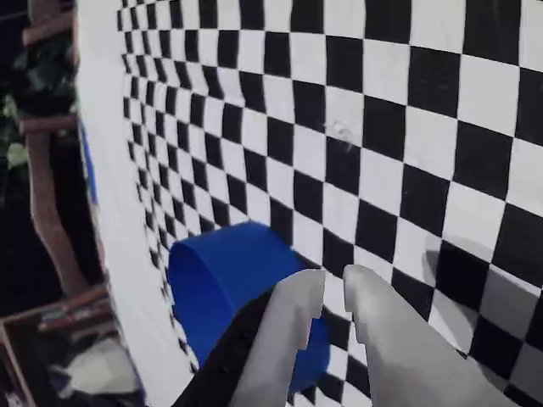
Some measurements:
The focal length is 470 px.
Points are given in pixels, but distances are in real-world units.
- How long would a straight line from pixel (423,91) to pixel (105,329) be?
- Just about 1.447m.
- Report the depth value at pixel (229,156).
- Depth: 0.247m.
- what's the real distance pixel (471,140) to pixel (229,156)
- My estimate is 0.147m.
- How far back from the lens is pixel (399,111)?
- 0.149m or so.
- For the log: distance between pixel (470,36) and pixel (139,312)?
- About 0.525m apart.
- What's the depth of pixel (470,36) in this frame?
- Around 0.119m.
